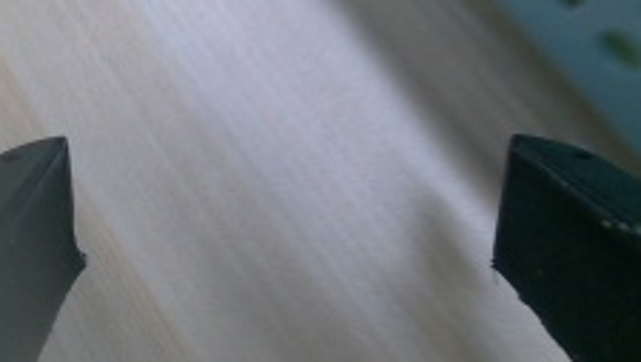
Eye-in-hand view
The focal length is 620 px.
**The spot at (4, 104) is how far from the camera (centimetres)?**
13.1 centimetres

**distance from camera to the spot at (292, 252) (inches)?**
5.1 inches

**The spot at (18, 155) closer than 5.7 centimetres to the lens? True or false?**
false

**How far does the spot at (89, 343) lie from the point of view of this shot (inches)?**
4.9 inches

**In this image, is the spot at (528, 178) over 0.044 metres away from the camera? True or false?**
true

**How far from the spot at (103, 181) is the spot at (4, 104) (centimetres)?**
3.0 centimetres

